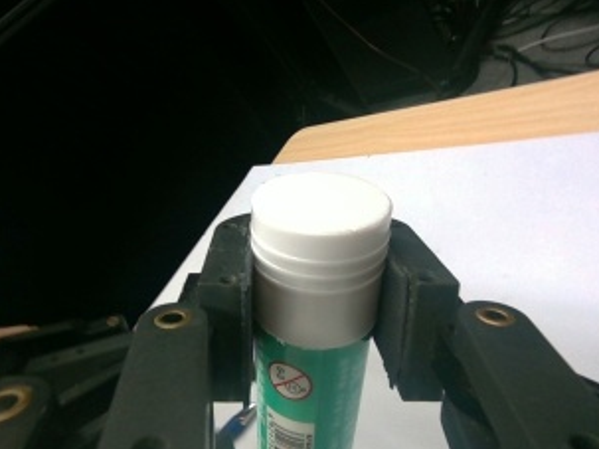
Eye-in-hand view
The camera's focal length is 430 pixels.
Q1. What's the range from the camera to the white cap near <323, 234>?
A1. Around 7.6 cm

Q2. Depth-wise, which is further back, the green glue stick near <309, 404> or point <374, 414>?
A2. Point <374, 414>

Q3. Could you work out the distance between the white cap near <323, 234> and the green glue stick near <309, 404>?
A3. Around 4.0 cm

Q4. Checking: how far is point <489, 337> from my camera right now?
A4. Around 6.7 cm

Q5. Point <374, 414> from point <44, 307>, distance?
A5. Around 96.4 cm

